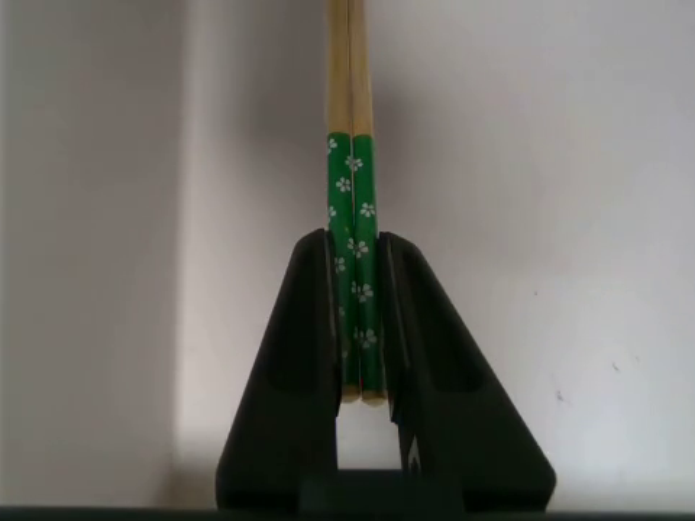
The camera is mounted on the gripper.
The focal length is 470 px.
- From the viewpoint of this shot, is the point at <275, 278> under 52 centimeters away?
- Yes.
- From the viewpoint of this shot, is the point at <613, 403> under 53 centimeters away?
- Yes.
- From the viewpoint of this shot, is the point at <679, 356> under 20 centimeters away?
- No.
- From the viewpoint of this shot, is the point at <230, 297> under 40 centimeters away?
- Yes.
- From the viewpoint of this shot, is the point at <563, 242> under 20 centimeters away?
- No.
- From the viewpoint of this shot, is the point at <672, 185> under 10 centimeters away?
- No.
